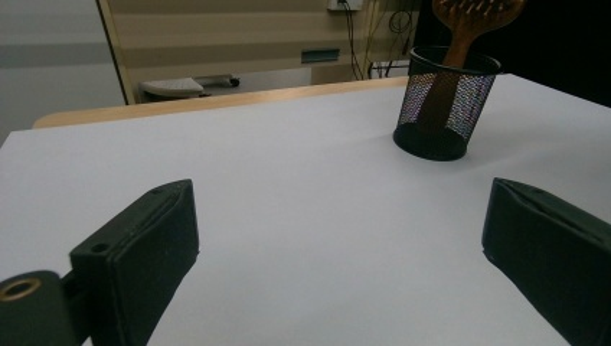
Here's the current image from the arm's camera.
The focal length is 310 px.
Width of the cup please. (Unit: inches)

Looks like 2.9 inches.

